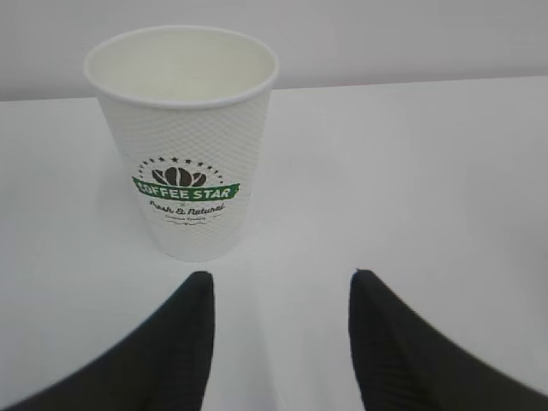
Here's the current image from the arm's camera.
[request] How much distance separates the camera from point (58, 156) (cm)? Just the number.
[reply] 32.8
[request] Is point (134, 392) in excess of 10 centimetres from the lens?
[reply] No
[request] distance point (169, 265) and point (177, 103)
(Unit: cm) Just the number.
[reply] 11.7
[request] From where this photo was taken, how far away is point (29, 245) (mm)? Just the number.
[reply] 258
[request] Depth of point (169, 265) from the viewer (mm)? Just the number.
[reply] 253
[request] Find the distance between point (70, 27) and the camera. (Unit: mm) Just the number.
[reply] 374
